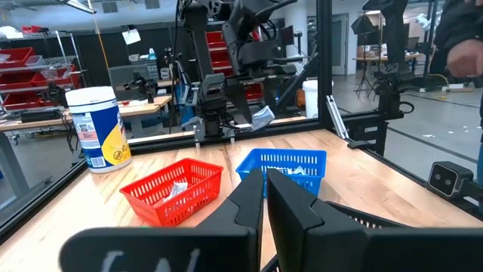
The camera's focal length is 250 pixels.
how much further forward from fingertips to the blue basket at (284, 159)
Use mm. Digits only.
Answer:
362
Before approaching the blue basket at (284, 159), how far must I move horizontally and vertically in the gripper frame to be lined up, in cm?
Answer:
7.2 right, then 15.8 down
